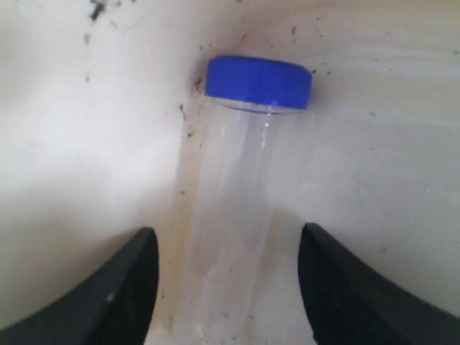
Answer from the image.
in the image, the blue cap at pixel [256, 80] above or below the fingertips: above
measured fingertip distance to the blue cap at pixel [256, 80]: 59 millimetres
